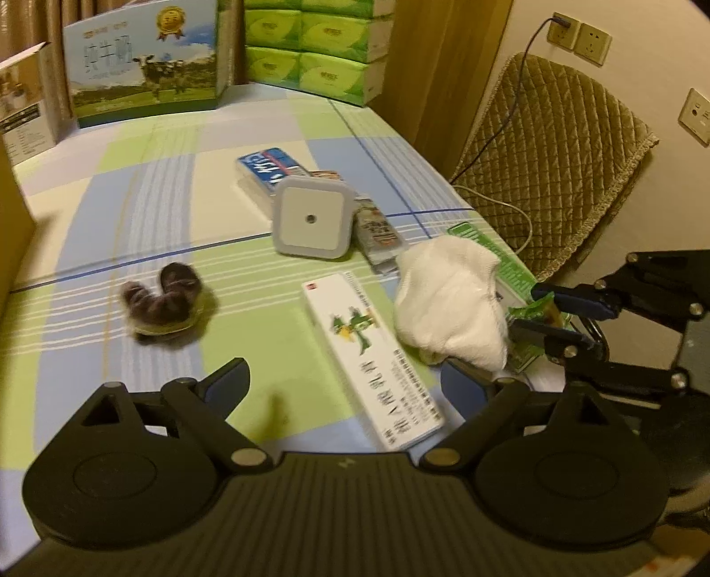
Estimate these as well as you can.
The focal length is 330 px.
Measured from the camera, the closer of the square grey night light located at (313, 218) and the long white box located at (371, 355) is the long white box.
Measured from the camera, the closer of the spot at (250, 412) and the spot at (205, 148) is the spot at (250, 412).
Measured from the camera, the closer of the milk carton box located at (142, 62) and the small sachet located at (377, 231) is the small sachet.
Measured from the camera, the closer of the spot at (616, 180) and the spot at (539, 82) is the spot at (616, 180).
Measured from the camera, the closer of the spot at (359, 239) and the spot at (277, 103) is the spot at (359, 239).
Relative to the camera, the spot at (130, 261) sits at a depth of 24.7 centimetres.
